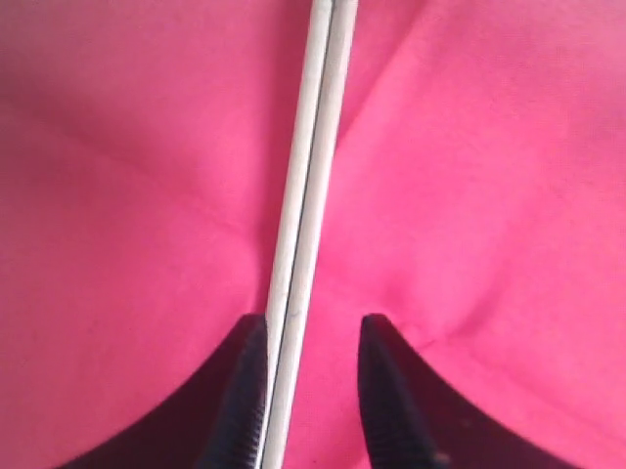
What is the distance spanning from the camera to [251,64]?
0.157m

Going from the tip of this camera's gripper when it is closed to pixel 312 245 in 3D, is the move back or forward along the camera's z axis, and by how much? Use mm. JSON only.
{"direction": "forward", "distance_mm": 41}

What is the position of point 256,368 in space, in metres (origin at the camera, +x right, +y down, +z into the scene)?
(-0.011, 0.031, 0.098)

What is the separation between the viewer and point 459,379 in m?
0.167

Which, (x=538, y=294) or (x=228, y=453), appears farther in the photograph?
(x=538, y=294)

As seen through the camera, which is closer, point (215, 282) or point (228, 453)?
point (228, 453)

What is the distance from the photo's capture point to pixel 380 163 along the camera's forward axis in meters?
0.162

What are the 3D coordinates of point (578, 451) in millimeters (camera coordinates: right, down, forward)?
(93, 82, 170)

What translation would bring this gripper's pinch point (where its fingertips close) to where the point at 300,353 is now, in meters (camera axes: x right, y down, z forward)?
(-0.005, 0.014, 0.047)

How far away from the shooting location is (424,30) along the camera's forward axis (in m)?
0.154

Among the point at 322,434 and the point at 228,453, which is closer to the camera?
the point at 228,453

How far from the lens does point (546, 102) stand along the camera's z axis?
16.2cm

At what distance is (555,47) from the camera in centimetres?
15.9

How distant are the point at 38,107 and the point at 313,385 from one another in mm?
129

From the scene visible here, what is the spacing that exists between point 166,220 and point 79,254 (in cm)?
3.1

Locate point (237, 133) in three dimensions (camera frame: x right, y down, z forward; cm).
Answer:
(-2.4, -2.7, 15.9)

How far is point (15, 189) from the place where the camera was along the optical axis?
0.159m

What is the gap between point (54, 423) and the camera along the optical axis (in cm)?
16.8

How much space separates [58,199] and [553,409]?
18.2 cm

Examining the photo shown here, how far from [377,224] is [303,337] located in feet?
0.153

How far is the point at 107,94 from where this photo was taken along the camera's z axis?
0.513ft

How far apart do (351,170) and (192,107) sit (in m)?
0.056

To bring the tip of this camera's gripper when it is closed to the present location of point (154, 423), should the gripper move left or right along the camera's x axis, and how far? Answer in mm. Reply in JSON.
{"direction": "left", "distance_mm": 25}

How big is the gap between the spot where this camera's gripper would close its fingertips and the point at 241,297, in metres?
0.052
